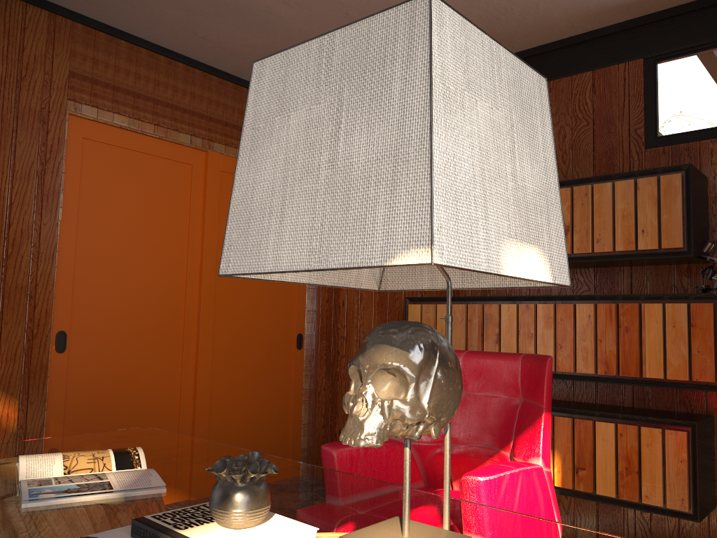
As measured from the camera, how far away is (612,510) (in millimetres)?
2943

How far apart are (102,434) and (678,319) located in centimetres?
226

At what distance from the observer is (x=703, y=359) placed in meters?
2.47

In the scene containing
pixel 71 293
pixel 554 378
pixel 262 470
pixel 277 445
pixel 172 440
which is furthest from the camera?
pixel 277 445

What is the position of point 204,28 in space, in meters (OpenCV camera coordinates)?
(-0.81, -1.27, 3.27)

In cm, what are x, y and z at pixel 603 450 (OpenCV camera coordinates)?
(106, 78, 269)

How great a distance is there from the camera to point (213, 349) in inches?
147

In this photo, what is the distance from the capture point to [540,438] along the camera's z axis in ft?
6.19

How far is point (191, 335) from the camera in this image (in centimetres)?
365

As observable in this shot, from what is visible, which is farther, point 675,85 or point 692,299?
point 675,85

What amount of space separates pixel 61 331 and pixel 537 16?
2.82 m

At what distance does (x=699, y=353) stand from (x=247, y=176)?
2.33m

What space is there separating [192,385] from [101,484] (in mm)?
2237

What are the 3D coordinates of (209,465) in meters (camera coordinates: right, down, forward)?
(-0.42, 0.55, 1.75)

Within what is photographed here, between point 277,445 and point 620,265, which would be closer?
point 620,265

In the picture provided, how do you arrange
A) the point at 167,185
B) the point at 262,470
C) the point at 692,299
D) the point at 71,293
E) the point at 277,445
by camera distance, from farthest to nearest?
the point at 277,445 > the point at 167,185 > the point at 71,293 > the point at 692,299 > the point at 262,470

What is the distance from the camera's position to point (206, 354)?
369 cm

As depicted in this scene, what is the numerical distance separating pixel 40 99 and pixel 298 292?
1963 mm

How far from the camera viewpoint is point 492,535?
1.22m

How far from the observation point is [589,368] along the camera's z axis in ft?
9.04

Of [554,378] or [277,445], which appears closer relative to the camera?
[554,378]

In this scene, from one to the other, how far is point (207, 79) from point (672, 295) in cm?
281

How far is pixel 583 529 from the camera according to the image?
1.27 metres
